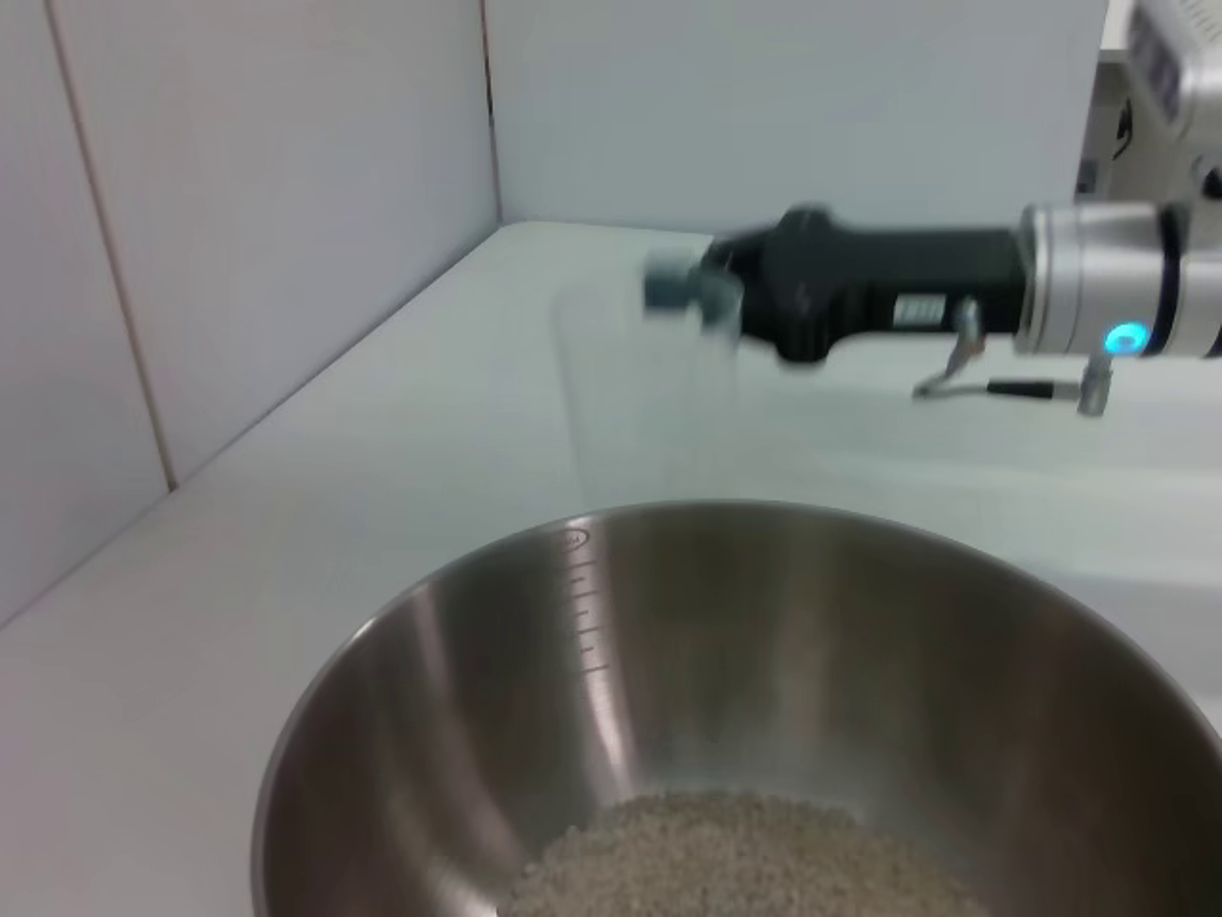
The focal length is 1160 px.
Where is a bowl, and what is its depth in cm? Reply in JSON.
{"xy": [480, 648], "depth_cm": 34.4}
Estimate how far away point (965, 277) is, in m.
0.413
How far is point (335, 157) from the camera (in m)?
0.649
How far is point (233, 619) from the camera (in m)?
0.469
